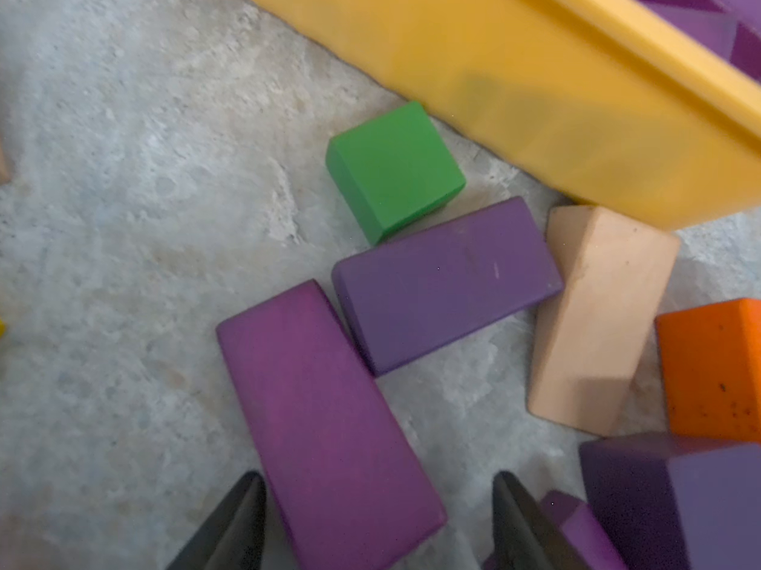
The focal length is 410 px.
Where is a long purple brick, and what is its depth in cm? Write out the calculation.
Position in the image: (354, 495)
Edges: (264, 471), (390, 411)
Size in pixels = √((390 - 264)² + (471 - 411)²) = 140 px
True size ≈ 3.0 cm
Depth = focal length · true size / size in pixels = 410 · 3.0 / 140 = 8.8 cm
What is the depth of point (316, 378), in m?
0.097
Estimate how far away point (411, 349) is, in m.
0.102
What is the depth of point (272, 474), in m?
0.089
